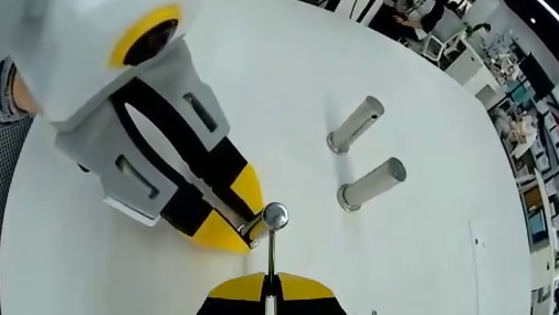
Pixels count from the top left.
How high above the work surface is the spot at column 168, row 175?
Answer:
5.6 centimetres
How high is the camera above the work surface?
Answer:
16.4 centimetres
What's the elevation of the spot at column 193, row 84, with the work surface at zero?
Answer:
7.2 centimetres
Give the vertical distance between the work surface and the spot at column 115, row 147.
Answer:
7.2 centimetres
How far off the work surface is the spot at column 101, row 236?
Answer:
0.0 centimetres
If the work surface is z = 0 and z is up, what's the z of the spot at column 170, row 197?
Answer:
5.2 centimetres
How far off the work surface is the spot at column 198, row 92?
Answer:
6.9 centimetres
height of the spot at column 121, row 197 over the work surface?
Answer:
6.0 centimetres
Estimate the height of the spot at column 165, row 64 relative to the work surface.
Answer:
8.3 centimetres
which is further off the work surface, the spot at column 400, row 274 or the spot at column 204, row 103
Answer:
The spot at column 204, row 103
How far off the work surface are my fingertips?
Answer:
3.0 centimetres
